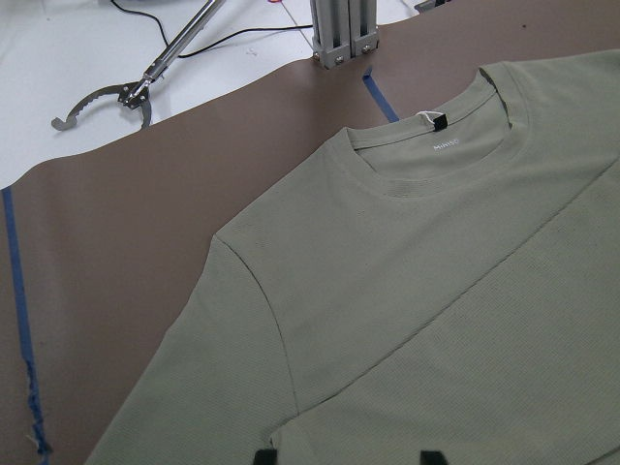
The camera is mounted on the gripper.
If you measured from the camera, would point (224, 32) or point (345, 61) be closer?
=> Point (345, 61).
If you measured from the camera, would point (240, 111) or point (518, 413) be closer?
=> Point (518, 413).
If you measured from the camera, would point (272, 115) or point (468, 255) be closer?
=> Point (468, 255).
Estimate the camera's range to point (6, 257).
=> 43.9 centimetres.
